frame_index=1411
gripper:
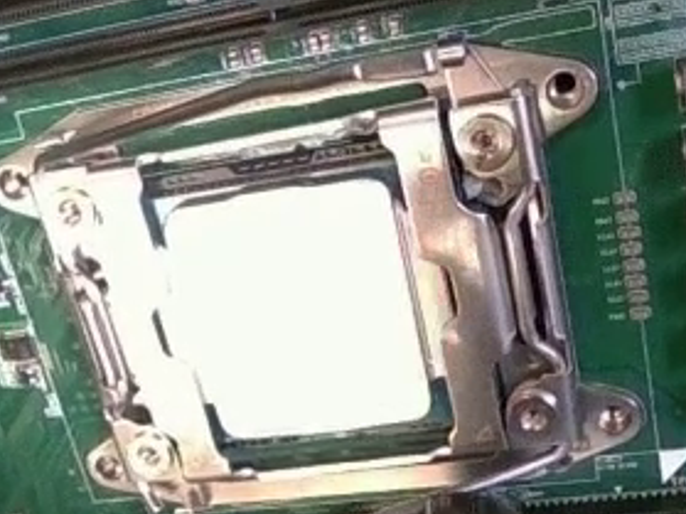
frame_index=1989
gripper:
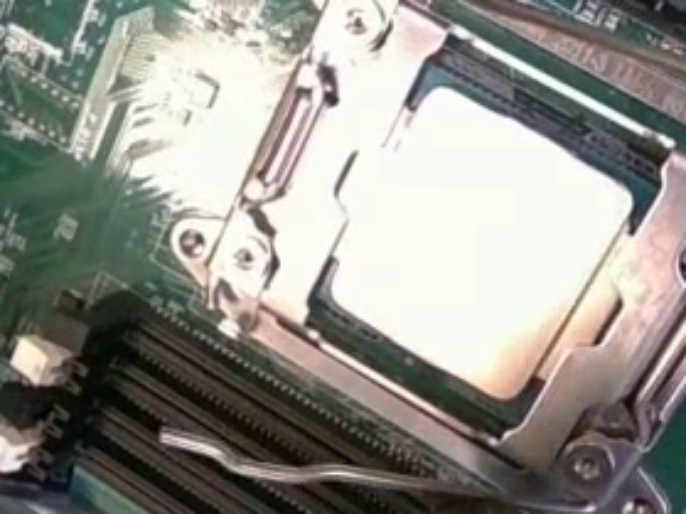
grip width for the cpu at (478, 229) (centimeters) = 4.3
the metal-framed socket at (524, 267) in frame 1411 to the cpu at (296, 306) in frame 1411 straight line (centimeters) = 3.7
